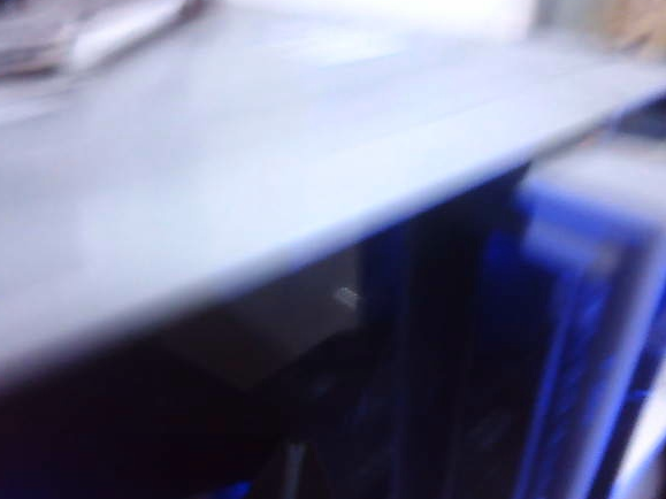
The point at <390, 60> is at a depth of 18.4 cm.
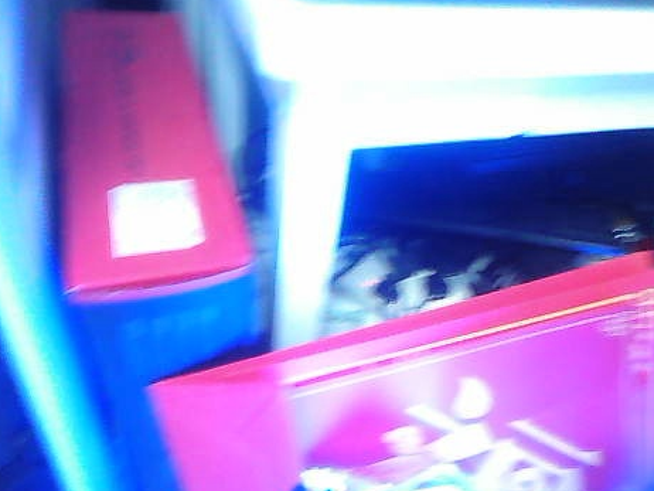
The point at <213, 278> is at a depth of 41.1 cm.
